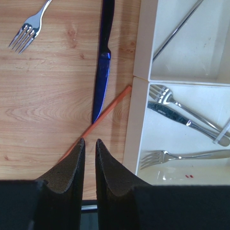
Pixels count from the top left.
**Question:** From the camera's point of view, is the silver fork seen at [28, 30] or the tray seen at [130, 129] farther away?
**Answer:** tray

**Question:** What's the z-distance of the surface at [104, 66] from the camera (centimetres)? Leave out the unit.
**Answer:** 31.8

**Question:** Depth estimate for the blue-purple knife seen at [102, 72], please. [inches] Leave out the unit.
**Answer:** 12.6

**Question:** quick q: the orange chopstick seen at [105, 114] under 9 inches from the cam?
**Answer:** nope

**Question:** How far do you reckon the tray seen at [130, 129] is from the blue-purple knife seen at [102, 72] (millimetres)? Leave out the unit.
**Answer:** 102

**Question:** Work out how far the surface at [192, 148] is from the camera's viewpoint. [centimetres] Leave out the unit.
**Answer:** 39.6

